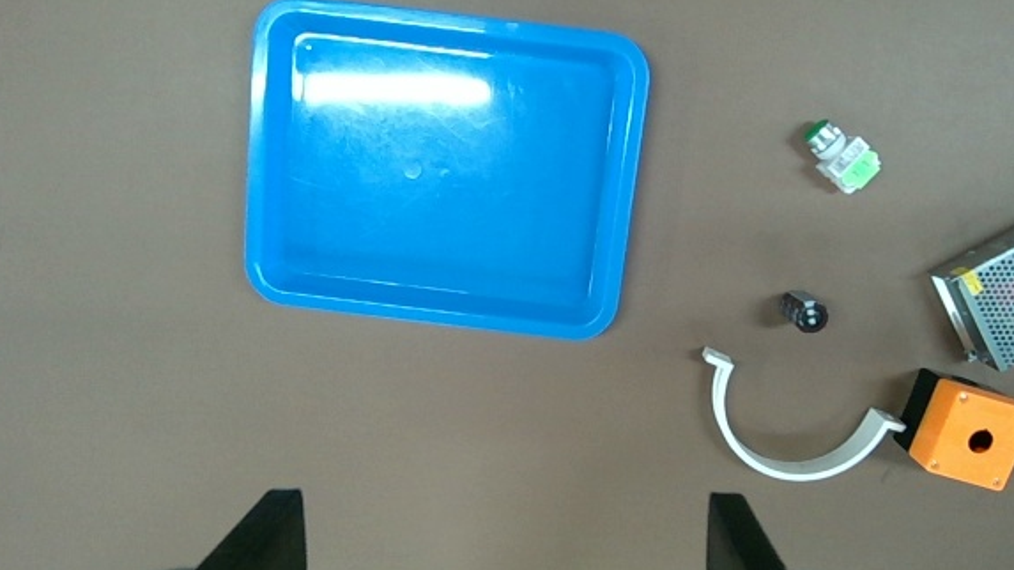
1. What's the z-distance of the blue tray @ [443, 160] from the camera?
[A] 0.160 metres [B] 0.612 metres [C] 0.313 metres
[B]
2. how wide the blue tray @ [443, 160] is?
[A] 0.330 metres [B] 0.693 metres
[A]
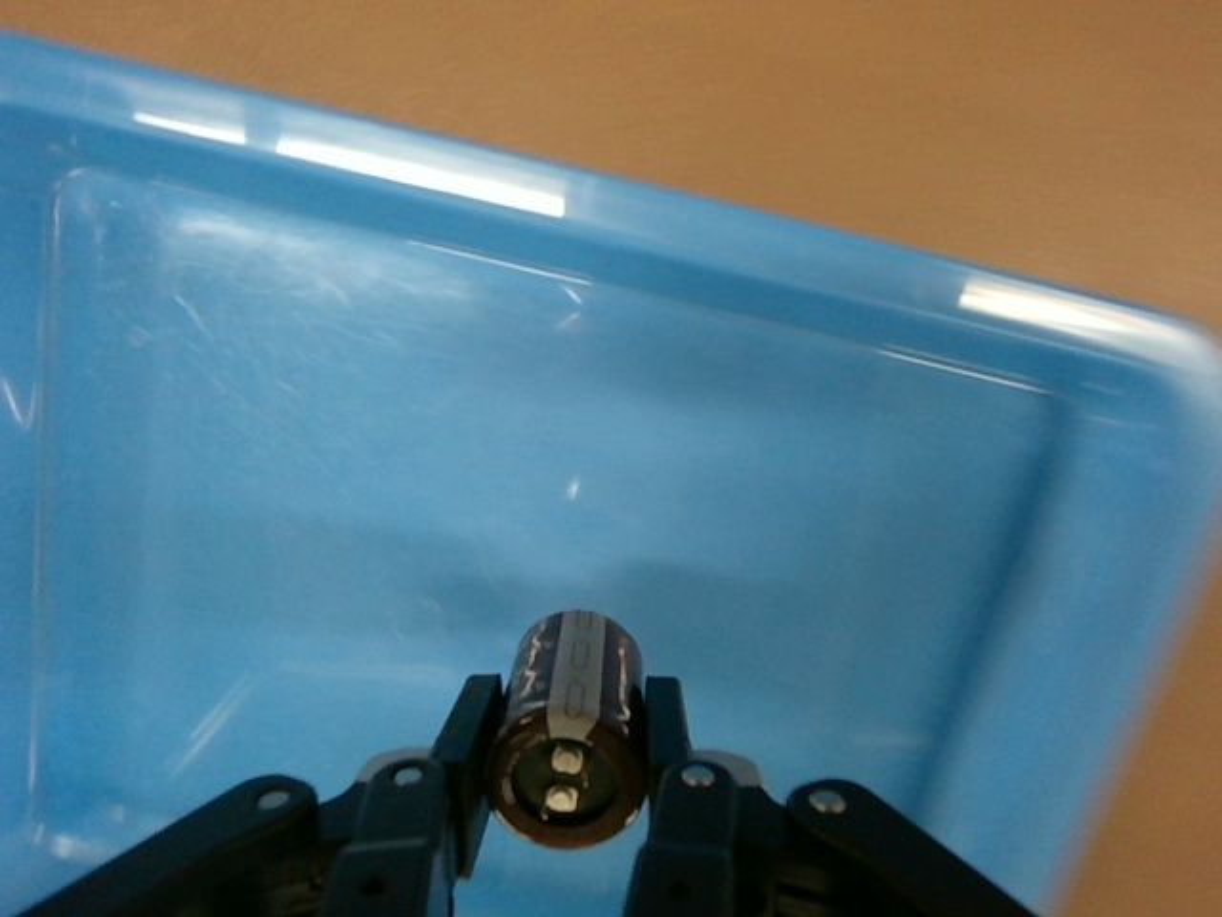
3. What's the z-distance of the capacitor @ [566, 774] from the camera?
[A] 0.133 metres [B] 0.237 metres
[A]
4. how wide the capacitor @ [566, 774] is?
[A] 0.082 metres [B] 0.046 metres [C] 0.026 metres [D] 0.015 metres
[C]
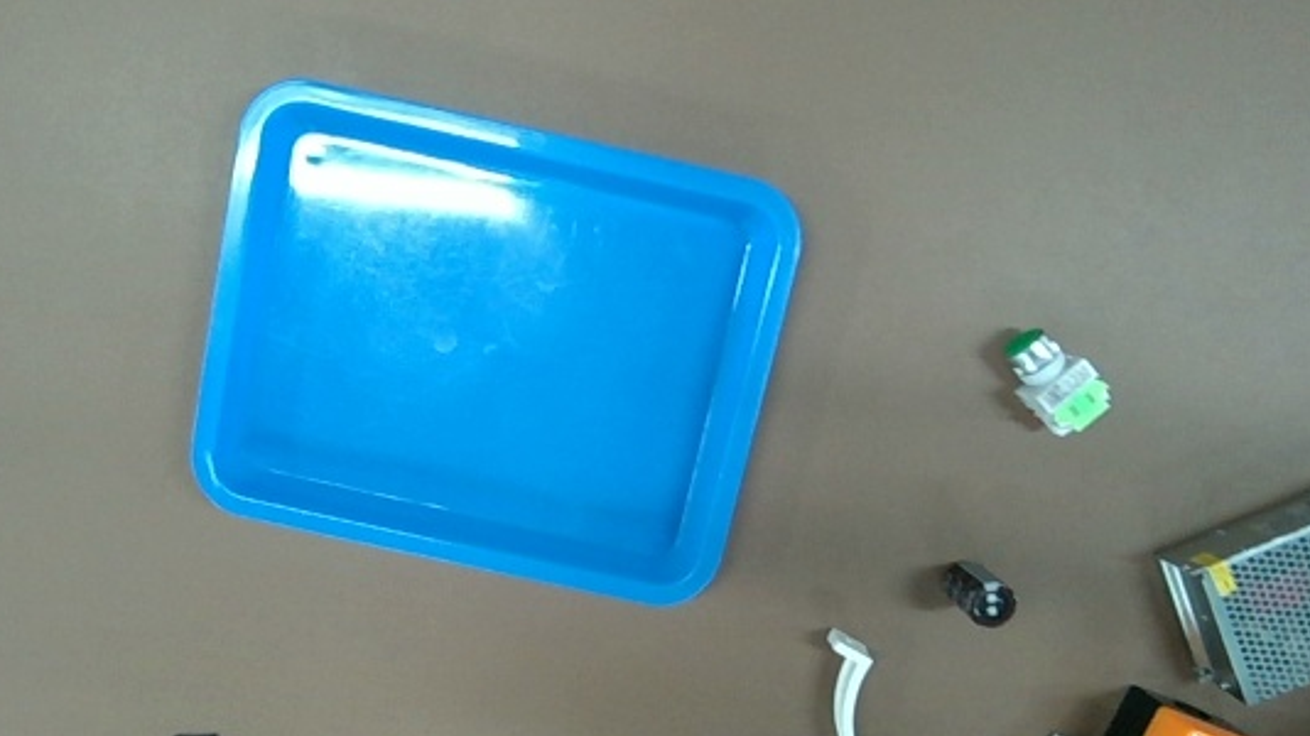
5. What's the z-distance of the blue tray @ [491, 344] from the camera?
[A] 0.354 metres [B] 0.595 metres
[B]
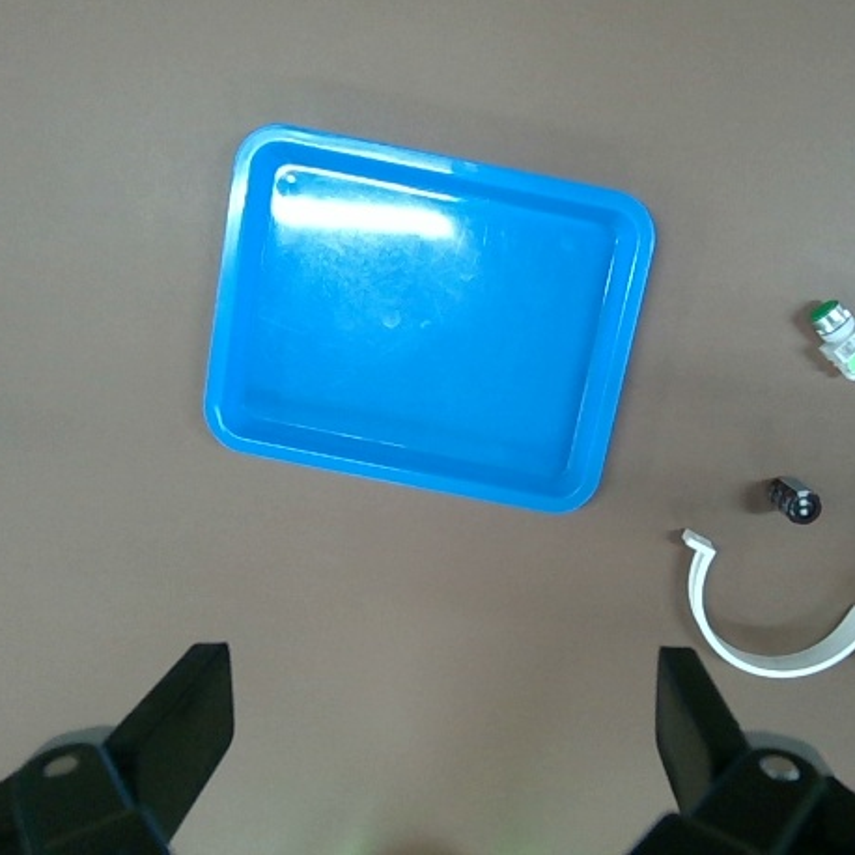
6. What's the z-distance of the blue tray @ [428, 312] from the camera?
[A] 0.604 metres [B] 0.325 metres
[A]
